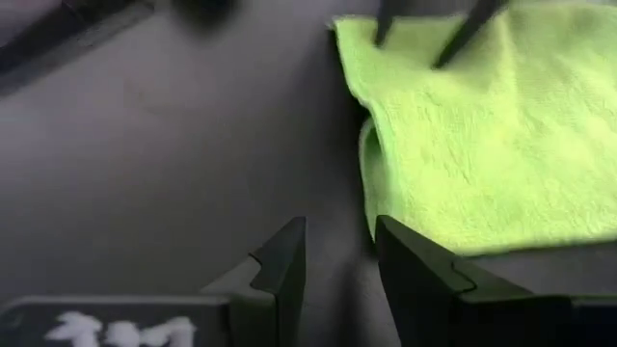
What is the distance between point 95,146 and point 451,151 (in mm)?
172

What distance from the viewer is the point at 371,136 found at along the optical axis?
152 millimetres

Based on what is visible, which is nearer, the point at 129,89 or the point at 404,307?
the point at 404,307

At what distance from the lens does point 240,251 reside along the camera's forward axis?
129 mm

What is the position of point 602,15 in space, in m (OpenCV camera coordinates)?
(0.180, -0.098, 0.192)

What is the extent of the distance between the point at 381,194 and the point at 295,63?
0.305 ft

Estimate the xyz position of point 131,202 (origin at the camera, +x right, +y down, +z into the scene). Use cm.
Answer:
(-7.8, 1.2, 13.5)

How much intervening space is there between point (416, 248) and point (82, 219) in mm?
133

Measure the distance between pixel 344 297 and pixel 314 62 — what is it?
0.422ft

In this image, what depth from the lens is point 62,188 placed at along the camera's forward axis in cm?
13.5

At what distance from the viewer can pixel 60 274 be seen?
0.393 ft

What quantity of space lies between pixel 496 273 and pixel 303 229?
3.79 inches

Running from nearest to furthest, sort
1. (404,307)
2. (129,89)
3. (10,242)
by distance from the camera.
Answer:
(404,307) → (10,242) → (129,89)

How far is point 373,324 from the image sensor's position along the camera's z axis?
12.0 centimetres

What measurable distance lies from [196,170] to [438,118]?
0.123 meters

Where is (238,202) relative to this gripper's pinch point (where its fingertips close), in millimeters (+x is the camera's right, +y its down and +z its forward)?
(-42, -6, 30)

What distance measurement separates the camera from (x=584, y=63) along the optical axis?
0.184m

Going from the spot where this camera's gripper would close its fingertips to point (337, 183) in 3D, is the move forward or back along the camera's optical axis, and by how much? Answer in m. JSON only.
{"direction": "forward", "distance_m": 0.037}

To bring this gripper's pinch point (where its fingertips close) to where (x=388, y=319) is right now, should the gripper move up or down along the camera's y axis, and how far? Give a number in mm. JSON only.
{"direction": "down", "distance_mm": 38}

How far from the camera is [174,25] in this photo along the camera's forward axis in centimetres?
18.7

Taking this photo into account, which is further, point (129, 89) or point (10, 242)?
point (129, 89)

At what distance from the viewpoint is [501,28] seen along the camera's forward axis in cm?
18.7

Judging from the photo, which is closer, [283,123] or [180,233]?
[180,233]

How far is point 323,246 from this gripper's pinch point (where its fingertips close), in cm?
2.7

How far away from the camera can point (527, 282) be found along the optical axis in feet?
0.433

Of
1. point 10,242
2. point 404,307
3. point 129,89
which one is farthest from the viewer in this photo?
point 129,89

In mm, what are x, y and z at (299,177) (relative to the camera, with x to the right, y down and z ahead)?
(-5, 1, 146)
